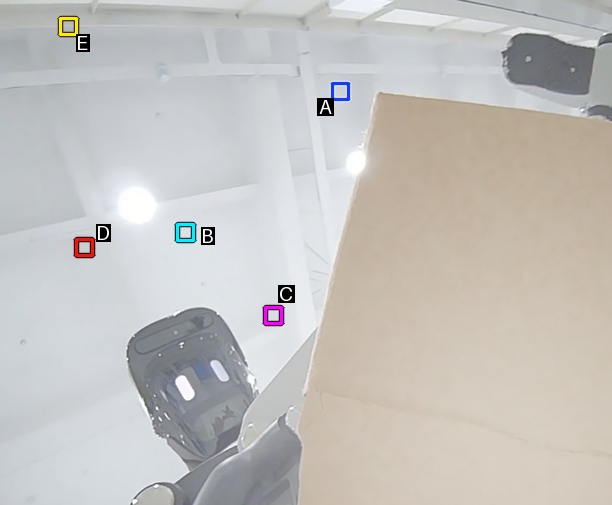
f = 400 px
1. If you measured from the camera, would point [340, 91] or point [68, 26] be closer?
It looks like point [68, 26] is nearer.
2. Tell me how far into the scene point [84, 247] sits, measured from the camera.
Depth: 538 centimetres.
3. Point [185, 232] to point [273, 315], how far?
Around 187 centimetres, point to point.
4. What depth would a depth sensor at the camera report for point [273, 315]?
Depth: 657 centimetres.
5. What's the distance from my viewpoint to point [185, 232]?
I'd say 580 centimetres.
